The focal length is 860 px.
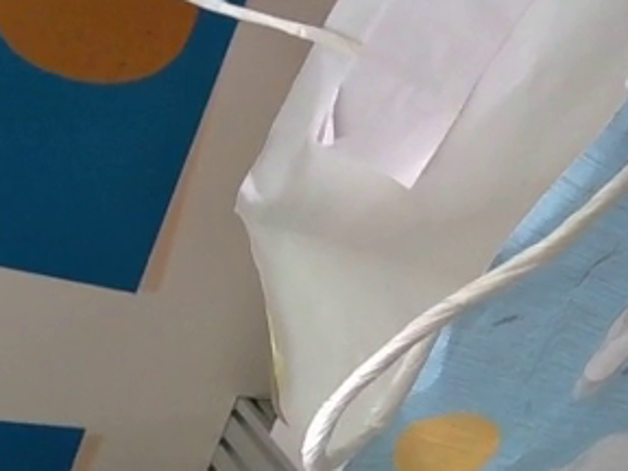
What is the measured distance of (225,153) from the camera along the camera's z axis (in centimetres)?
69.3

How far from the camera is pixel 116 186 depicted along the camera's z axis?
66.1 centimetres

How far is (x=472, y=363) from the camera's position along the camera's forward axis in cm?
20.1

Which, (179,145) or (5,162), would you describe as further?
(179,145)

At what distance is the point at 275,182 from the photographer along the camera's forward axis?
11.54 inches

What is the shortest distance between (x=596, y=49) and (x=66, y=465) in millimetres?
583

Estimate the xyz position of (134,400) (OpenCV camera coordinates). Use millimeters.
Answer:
(-147, 137, 733)

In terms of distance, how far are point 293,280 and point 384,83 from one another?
7.3cm

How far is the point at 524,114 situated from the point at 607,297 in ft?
0.403

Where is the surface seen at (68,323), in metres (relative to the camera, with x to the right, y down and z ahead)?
(-0.184, 0.068, 0.683)

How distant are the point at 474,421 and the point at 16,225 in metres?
0.493

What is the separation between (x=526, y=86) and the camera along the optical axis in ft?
0.986

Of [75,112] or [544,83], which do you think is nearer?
[544,83]

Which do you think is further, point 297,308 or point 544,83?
point 544,83

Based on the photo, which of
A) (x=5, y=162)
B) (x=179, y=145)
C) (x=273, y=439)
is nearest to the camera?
(x=5, y=162)

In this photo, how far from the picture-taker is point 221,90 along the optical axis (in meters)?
0.673

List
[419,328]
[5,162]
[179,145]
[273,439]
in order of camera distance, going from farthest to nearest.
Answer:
[273,439] → [179,145] → [5,162] → [419,328]

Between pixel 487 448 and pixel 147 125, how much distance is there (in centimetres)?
48.1

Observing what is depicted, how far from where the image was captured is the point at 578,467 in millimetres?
249

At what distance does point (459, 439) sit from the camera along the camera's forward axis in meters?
0.220

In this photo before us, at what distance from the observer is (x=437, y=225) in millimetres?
315

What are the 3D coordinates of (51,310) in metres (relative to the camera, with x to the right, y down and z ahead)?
(-0.194, 0.057, 0.672)

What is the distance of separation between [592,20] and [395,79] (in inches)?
2.79
